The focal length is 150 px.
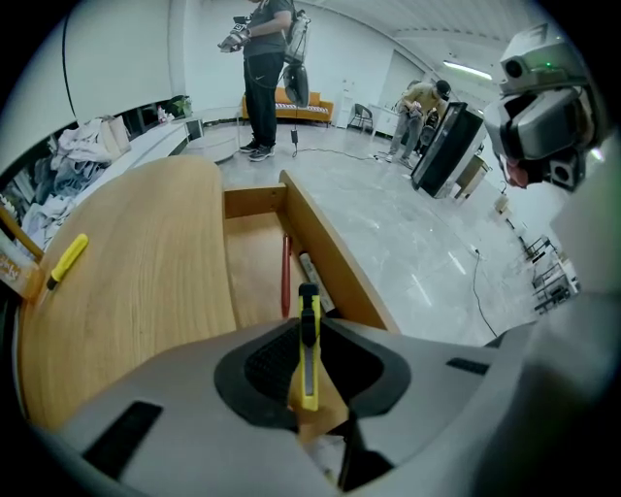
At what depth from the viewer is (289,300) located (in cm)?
20.6

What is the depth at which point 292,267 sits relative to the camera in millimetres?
243

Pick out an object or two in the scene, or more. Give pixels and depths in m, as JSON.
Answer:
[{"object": "dark marker", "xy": [312, 279], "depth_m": 0.227}]

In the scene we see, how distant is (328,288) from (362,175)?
142.1 centimetres

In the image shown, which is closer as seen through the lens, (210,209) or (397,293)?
(210,209)

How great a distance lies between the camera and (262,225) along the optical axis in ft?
0.932

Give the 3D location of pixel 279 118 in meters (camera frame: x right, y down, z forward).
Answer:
(-0.572, -2.495, 2.262)

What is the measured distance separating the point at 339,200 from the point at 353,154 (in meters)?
1.156

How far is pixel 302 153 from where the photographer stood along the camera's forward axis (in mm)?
1412

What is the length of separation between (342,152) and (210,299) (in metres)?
2.034

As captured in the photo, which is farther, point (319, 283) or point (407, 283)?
point (407, 283)

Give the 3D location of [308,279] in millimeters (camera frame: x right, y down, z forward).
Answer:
(-3, 51, 237)

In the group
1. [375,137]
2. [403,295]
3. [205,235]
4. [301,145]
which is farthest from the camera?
[375,137]

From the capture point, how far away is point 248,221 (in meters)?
0.283

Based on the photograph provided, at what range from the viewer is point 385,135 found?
3.071 metres

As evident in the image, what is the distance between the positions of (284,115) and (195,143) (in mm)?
2008

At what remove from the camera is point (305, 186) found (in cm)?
101.7

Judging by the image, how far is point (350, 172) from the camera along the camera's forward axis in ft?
4.258
